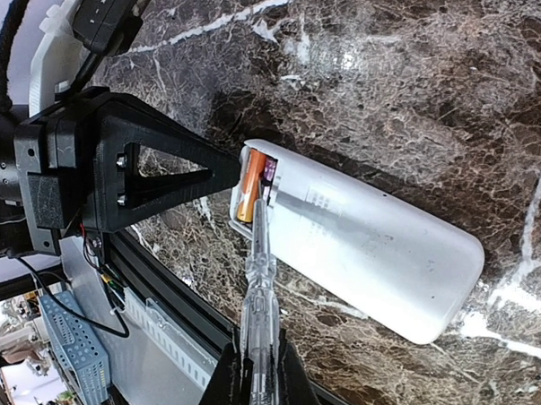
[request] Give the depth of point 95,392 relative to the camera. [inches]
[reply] 20.9 in.
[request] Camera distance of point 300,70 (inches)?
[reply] 5.7 in.
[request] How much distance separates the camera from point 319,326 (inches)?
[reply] 6.8 in.
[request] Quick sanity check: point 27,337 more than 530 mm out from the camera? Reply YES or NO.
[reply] YES.
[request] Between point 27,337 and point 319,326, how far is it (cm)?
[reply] 127.6 cm.
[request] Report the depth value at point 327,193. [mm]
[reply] 133 mm.
